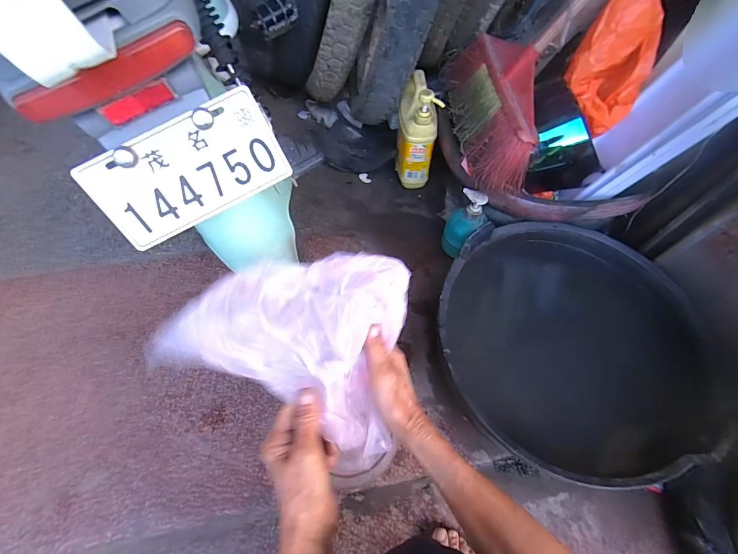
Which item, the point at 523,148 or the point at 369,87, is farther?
the point at 369,87

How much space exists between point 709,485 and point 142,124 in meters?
0.896

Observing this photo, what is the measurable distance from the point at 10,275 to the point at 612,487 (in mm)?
1197

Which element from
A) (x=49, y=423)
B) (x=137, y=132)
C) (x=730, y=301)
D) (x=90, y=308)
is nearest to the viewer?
(x=137, y=132)

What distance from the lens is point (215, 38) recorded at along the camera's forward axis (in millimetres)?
501

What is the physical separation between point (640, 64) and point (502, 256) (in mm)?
736

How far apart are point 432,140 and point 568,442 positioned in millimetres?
741

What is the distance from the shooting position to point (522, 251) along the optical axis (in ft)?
3.871

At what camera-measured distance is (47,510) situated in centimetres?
55.1

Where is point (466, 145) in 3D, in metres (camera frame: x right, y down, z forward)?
(0.175, -0.237, 0.628)

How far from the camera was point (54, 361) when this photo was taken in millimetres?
672

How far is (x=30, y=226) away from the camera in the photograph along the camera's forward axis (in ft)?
2.626

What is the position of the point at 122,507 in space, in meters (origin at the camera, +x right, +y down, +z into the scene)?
(-0.393, 0.367, 0.555)

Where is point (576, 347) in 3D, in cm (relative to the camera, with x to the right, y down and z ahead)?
(51.1, 17.4, 85.9)

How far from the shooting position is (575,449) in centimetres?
76.8

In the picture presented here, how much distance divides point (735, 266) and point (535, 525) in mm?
516

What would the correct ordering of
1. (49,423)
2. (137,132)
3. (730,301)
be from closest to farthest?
(137,132) → (730,301) → (49,423)

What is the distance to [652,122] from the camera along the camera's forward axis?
599mm

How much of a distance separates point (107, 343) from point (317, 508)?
59.2cm

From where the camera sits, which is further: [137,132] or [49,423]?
[49,423]

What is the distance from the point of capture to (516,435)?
36.22 inches

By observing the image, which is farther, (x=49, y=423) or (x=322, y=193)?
(x=322, y=193)

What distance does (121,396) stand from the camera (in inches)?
24.50
